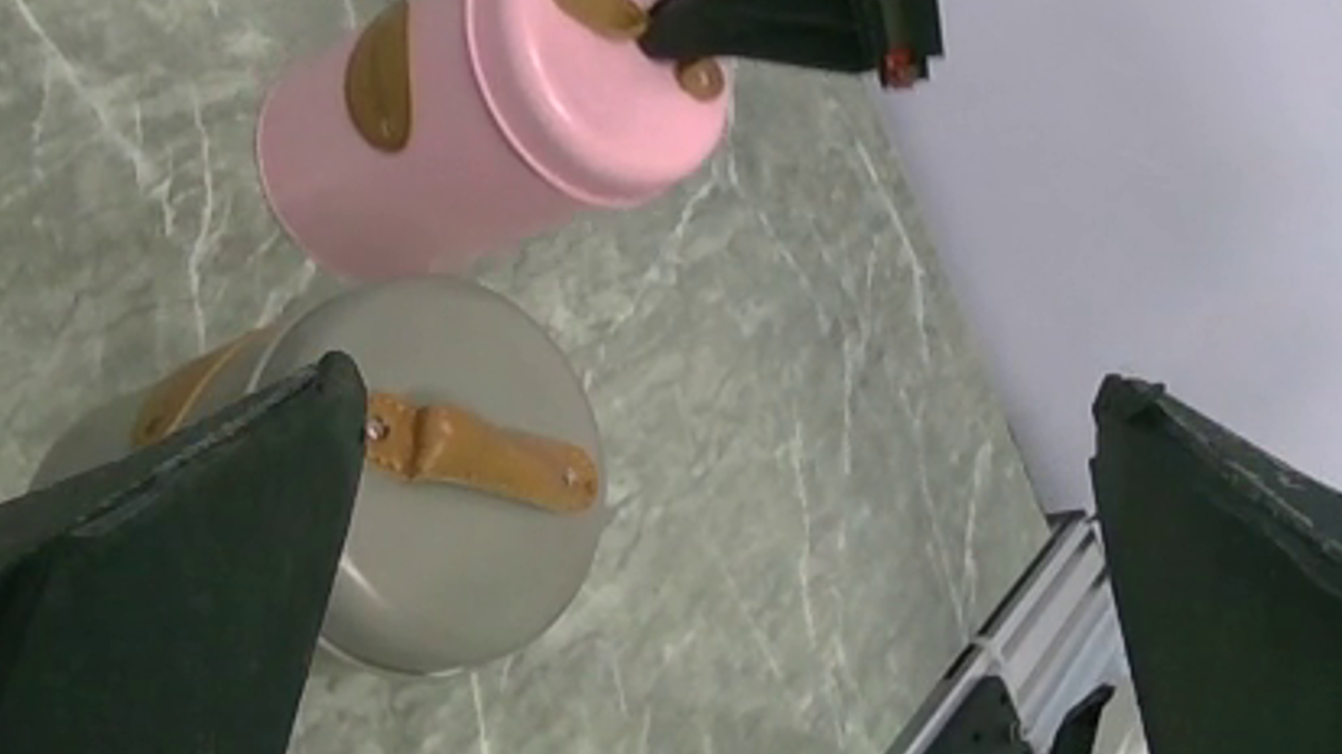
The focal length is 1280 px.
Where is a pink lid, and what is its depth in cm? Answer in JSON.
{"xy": [602, 121], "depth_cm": 42.0}
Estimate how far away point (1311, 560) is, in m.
0.09
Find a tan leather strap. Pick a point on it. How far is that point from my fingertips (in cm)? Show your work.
Where the fingertips would meet: at (724, 397), depth ≈ 14.9 cm
Tan leather strap: at (378, 66), depth ≈ 44.4 cm
Forward = object depth - fingertip depth = 44.4 - 14.9 = 29.5 cm
Right of the fingertips ≈ -13.3 cm
Down from the fingertips ≈ -8.0 cm
Distance = sqrt(forward^2 + right^2 + down^2) = sqrt(29.5^2 + (-13.3)^2 + (-8.0)^2) = 33.3 cm
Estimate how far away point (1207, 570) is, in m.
0.11
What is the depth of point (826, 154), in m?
0.81
